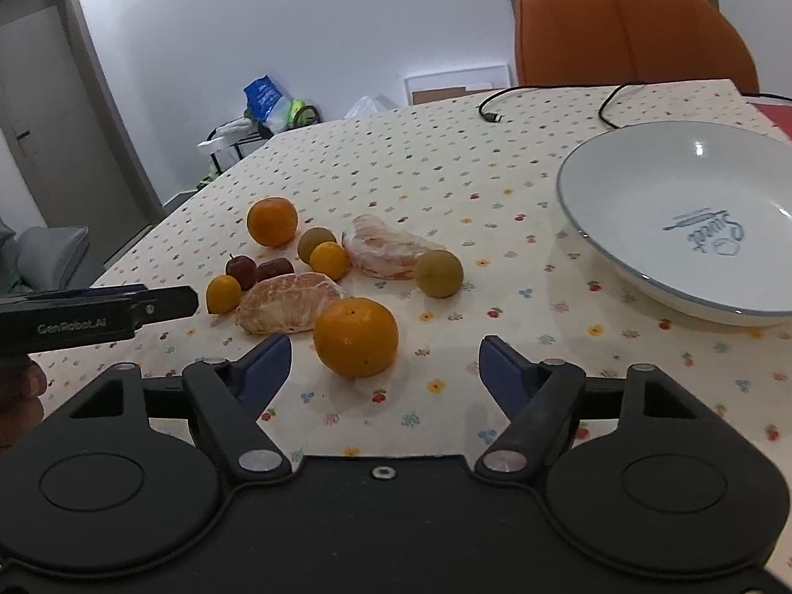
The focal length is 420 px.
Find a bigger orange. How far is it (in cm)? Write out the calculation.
Position in the image: (354, 334)
Edge pixels: (314, 342), (398, 333)
Span in the image = sqrt((398 - 314)^2 + (342 - 333)^2) = 84 px
Physical span ≈ 4.0 cm
Depth = focal length * physical span / span in the image = 420 * 4.0 / 84 = 20.0 cm
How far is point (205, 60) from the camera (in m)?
2.025
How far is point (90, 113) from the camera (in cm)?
217.5
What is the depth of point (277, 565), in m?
0.037
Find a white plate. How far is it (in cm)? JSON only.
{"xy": [702, 213], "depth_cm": 21.2}
